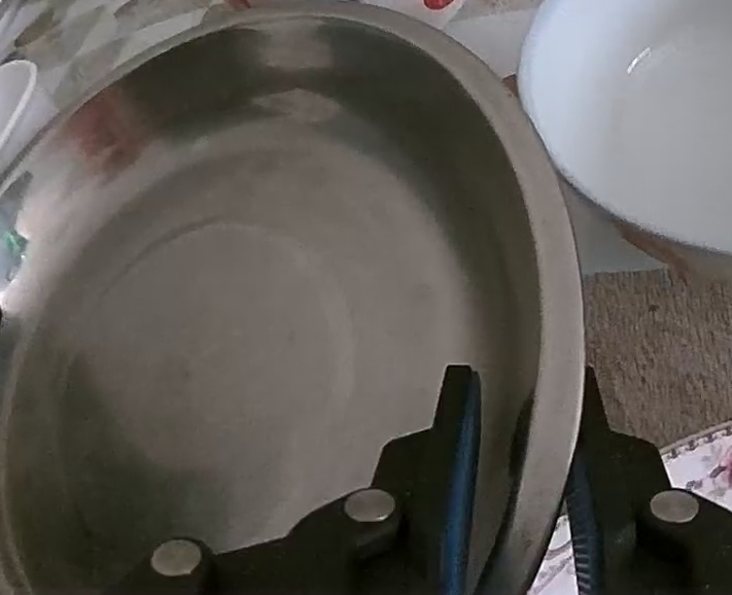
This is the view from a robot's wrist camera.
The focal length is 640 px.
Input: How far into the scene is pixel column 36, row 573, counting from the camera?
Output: Approximately 7 inches
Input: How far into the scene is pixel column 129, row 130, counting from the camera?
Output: Approximately 9 inches
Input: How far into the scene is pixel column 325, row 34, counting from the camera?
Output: Approximately 7 inches
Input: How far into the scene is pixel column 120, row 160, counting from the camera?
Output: Approximately 9 inches
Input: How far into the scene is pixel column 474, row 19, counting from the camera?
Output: Approximately 9 inches
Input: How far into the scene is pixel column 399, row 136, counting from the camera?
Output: Approximately 7 inches
